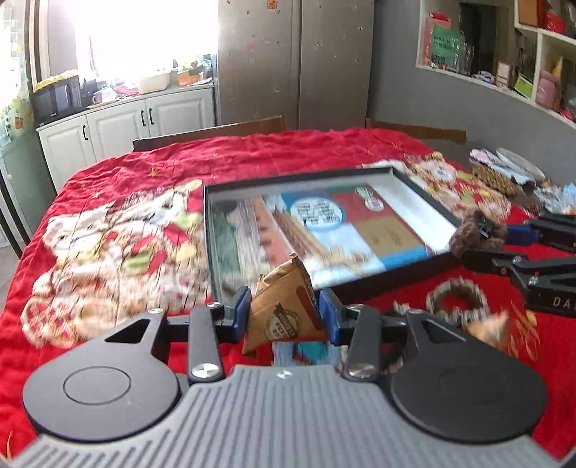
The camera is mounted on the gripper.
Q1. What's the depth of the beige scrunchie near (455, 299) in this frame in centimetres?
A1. about 25.3 cm

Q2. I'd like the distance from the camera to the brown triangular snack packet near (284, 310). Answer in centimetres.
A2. about 12.3 cm

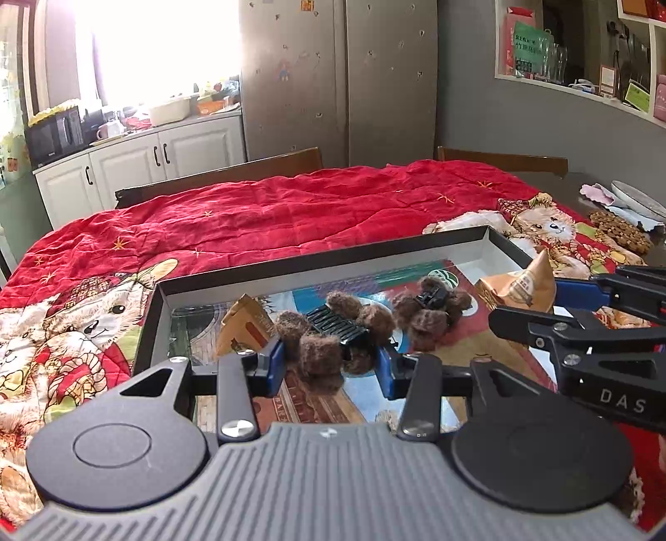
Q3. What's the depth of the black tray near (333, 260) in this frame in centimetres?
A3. about 26.1 cm

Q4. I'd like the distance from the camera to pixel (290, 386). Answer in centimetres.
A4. about 18.6 cm

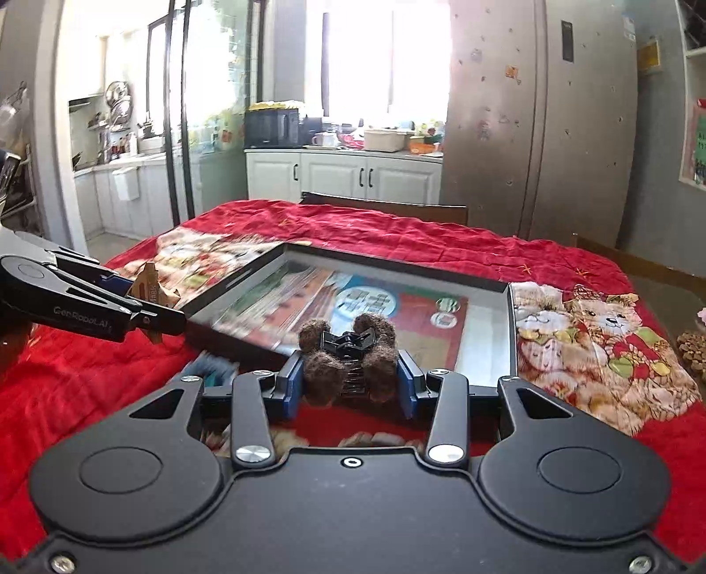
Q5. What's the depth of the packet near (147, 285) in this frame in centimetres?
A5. about 20.8 cm

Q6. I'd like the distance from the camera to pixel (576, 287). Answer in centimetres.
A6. about 43.5 cm

